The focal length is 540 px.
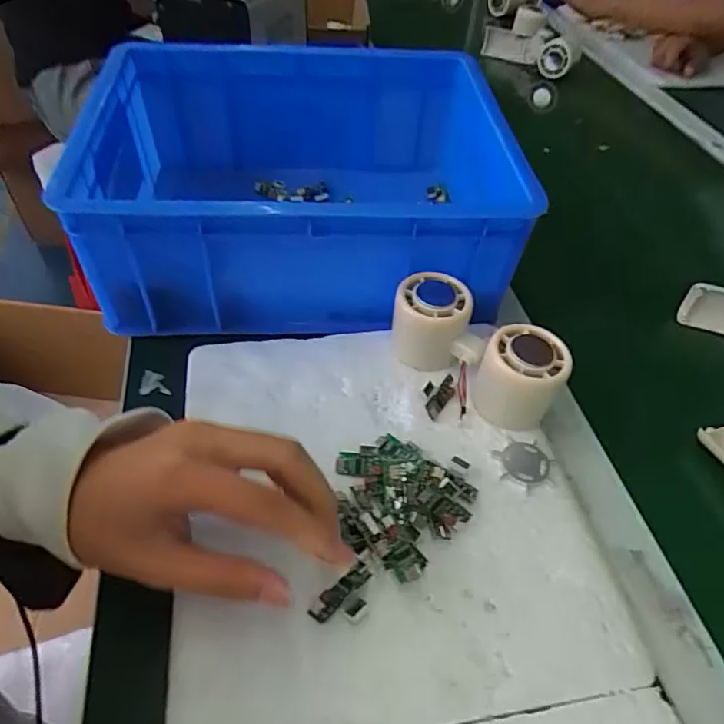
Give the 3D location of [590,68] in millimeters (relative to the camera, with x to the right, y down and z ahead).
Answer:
(389, -500, 910)

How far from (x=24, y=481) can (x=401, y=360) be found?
0.843 feet

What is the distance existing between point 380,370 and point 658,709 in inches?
10.09

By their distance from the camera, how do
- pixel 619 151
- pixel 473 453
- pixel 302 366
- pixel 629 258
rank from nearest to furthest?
pixel 473 453
pixel 302 366
pixel 619 151
pixel 629 258

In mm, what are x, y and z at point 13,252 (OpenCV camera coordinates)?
(-941, -296, 1444)

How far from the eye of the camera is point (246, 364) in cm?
41.1

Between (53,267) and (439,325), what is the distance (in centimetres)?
144.6

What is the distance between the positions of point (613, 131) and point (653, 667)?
1.102m

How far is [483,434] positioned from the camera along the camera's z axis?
0.375 m

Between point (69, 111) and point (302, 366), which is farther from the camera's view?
point (69, 111)

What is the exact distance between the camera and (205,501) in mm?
242

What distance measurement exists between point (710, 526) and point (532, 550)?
0.181 meters

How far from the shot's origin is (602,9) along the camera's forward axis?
1.113m

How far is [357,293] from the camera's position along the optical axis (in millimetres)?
492

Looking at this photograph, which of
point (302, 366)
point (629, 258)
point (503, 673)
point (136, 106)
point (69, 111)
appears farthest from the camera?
point (629, 258)

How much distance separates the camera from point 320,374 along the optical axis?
16.03 inches

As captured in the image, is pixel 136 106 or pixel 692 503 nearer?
pixel 692 503

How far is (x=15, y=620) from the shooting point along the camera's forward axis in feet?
1.679

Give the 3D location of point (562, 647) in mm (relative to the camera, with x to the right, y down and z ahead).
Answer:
(108, 153, 287)

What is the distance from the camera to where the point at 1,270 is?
145.3 centimetres

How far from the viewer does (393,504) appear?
12.72 inches

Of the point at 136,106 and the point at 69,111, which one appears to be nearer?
the point at 136,106

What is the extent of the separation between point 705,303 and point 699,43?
2.466 feet
